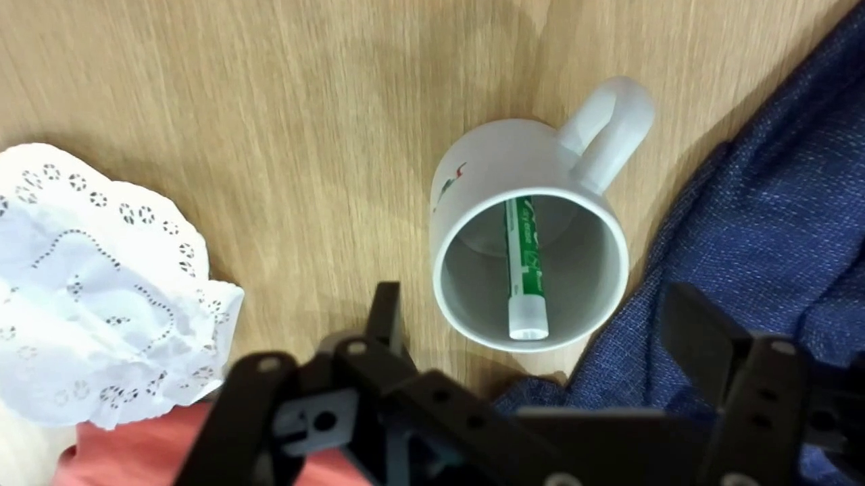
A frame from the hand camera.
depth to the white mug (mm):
222
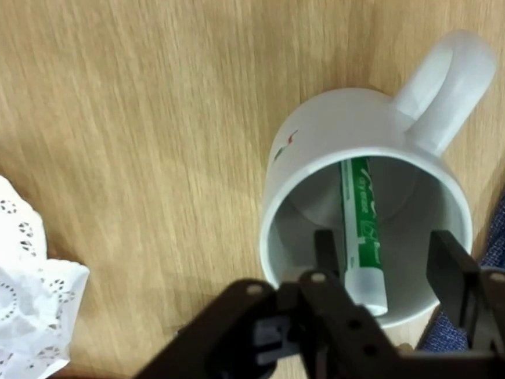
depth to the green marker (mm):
165
